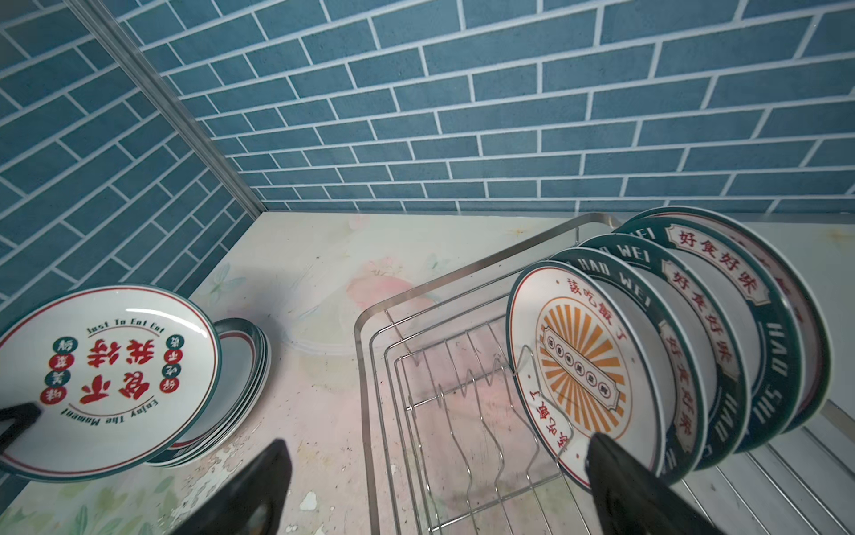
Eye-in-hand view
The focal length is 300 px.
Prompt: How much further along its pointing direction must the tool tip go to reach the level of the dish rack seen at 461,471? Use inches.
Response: around 5.5 in

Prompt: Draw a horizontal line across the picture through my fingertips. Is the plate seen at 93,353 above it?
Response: yes

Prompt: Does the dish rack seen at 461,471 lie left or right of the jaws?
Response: right

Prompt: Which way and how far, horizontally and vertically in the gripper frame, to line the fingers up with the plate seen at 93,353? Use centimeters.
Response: left: 37.7 cm, down: 13.1 cm

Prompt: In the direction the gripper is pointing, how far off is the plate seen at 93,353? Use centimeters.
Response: around 20.7 cm

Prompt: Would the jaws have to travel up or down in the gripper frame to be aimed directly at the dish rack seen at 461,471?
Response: down

